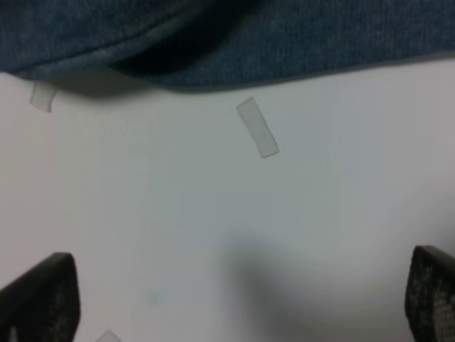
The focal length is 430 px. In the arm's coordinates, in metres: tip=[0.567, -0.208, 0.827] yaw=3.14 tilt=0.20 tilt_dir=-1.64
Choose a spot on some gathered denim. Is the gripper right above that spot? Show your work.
Gathered denim: at (183, 43)
Where the gripper would land: (232, 196)
Gap right in the picture ≈ -0.022 m
Gap up in the picture ≈ 0.073 m
Picture right, in the arm's axes = (cos(yaw), sin(yaw)) = (cos(3.14), sin(3.14)) = (-1.000, 0.002)
Picture up, in the arm's axes = (-sin(yaw), cos(yaw)) = (-0.002, -1.000)
Move = gap right * picture right + gap up * picture up = -0.022 * (-1.000, 0.002) + 0.073 * (-0.002, -1.000) = (0.022, -0.073) m
Target = tip + move = (0.567, -0.208) + (0.022, -0.073) = (0.589, -0.281) m
Length of the move = sqrt(0.022^2 + (-0.073)^2) = 0.076 m
Lined up (within 0.02 m)? 0.076 >= 0.02, so no
